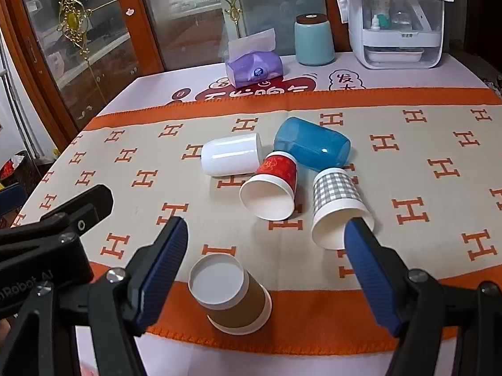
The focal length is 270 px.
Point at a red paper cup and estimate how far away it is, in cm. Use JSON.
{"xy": [267, 192], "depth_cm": 34.2}
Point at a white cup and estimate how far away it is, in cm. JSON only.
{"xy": [235, 154], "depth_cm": 40.6}
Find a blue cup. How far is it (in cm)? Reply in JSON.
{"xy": [319, 148], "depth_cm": 38.6}
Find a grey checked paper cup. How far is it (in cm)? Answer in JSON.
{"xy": [336, 198], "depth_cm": 28.7}
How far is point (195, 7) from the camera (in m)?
0.79
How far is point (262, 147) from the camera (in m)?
0.48
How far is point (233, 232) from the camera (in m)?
0.35
